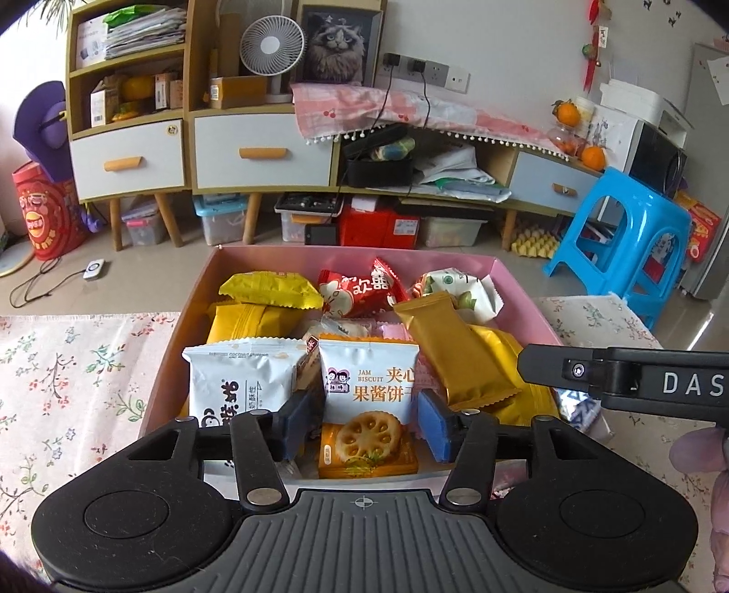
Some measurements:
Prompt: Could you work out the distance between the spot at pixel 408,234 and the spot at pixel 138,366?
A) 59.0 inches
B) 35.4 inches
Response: B

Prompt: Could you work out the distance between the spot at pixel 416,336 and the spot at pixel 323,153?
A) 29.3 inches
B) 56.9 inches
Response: A

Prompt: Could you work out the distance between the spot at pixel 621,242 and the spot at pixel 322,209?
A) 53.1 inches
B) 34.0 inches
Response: B

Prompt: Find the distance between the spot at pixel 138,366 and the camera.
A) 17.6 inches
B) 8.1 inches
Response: B

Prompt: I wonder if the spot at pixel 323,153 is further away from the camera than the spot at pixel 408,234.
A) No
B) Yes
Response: A

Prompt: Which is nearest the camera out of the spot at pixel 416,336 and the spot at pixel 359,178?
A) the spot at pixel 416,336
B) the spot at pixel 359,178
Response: A

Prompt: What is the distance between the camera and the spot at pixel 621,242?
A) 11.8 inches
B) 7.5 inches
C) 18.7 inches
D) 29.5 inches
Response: D

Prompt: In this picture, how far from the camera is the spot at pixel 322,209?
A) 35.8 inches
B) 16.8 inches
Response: A

